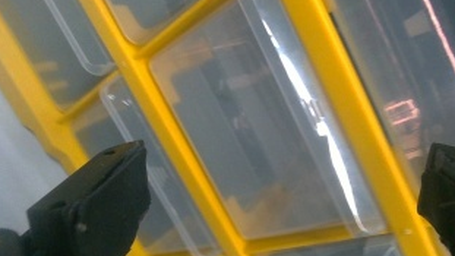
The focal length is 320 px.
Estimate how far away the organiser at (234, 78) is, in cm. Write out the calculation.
Real span ≈ 10.9 cm
Edge pixels: (207, 19), (310, 229)
Span in the image = √((310 - 207)² + (229 - 19)²) = 234 px
Distance = focal length × real span / span in the image = 320 × 10.9 / 234 = 14.9 cm
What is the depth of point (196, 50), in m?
0.148
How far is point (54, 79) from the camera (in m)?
0.205
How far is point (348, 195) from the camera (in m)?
0.130
